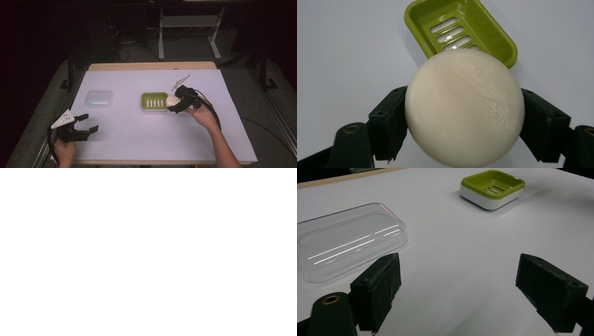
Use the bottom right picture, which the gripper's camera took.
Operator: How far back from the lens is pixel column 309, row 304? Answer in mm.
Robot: 154 mm
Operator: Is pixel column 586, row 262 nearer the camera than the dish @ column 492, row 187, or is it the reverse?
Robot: pixel column 586, row 262
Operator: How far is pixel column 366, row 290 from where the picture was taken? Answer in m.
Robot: 0.062 m
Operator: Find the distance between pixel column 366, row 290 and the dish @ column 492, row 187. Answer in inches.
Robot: 14.7 in
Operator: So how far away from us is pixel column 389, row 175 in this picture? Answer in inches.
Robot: 15.1 in
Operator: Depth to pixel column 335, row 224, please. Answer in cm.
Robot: 23.6 cm
